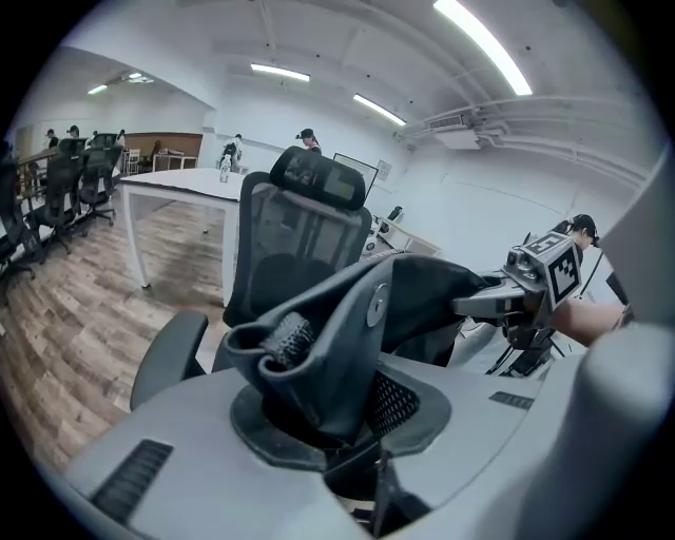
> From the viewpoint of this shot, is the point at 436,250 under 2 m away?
Nope
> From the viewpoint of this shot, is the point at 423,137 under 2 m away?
Nope
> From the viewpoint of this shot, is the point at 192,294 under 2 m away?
Yep
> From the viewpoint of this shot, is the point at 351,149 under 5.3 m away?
Yep
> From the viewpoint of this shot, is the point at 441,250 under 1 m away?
Nope
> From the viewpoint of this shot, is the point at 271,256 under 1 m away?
Yep
